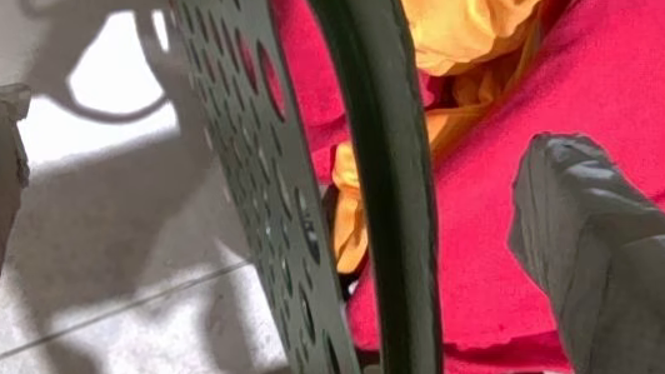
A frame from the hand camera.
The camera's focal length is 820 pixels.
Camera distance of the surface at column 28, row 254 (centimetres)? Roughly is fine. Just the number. 50
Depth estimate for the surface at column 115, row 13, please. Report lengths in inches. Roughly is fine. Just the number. 19
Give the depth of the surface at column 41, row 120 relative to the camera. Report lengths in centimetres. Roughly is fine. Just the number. 48
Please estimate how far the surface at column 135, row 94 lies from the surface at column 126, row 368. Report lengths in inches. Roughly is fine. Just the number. 7
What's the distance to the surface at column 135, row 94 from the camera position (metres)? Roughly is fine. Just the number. 0.50
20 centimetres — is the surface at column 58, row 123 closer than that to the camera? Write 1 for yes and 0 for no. 0
